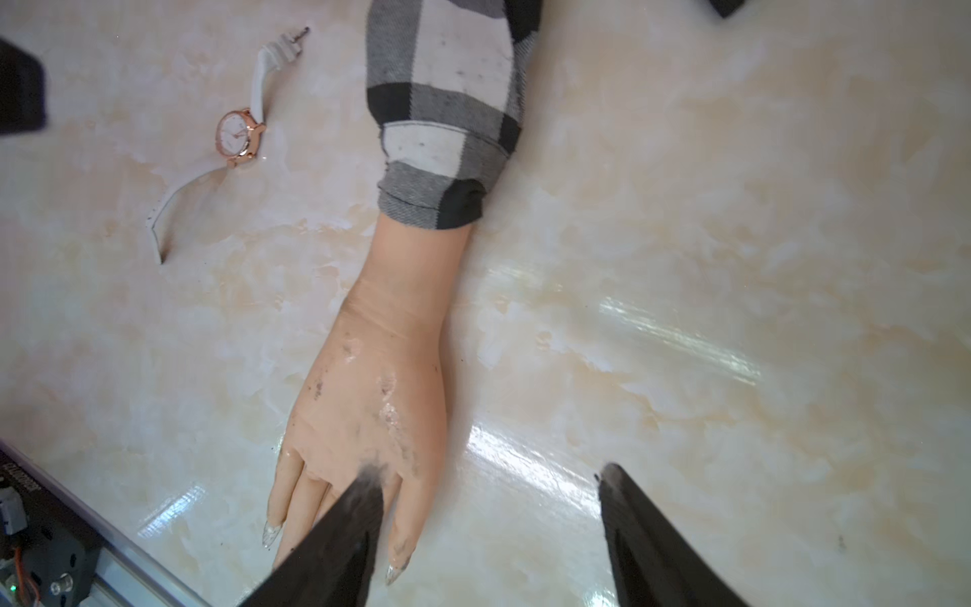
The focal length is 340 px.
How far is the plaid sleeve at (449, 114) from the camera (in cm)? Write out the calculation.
Real span ≈ 6.6 cm
Endpoints: (371, 114), (522, 114)
Span in pixels = 522 − 371 = 151 px
Distance from the camera = focal length × real span ÷ span in pixels = 340 × 6.6 ÷ 151 = 14.9 cm
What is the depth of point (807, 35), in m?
0.152
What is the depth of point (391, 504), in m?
0.179
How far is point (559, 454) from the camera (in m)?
0.179
